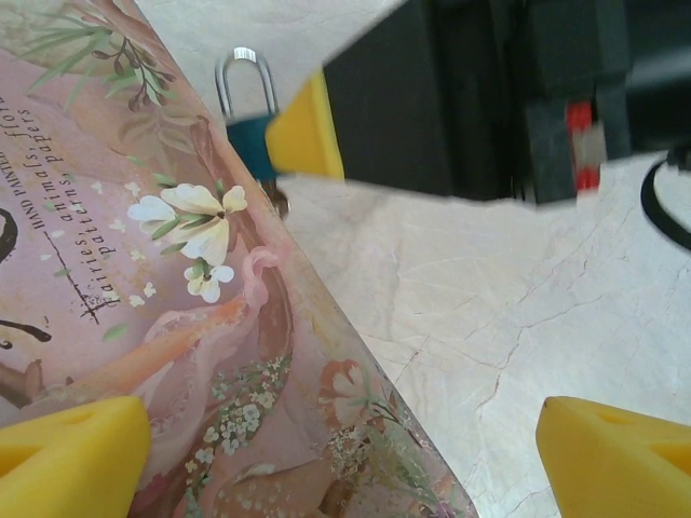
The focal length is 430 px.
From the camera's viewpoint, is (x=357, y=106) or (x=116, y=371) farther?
(x=357, y=106)

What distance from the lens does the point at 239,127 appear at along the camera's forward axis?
15.6 cm

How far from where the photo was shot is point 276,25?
0.29m

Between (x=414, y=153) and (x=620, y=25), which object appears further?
(x=414, y=153)

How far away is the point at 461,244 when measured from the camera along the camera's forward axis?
277mm

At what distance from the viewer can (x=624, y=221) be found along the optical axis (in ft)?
1.19

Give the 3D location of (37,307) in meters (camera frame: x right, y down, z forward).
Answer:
(-0.070, 0.011, 0.097)

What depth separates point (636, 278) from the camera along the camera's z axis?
0.34m

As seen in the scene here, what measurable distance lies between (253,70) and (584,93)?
0.23 m

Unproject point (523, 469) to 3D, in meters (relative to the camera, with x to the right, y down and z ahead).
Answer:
(0.099, 0.113, 0.226)

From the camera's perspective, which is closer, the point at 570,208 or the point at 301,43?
the point at 301,43

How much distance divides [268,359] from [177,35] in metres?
0.23

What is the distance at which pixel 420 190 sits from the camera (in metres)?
0.12

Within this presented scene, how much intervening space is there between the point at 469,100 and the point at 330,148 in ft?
0.14

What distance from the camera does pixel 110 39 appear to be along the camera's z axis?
5.24 inches

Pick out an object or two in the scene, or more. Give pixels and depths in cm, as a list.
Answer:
- padlock [246, 127]: 15.6 cm

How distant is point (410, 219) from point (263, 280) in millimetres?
165

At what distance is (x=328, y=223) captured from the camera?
242 mm
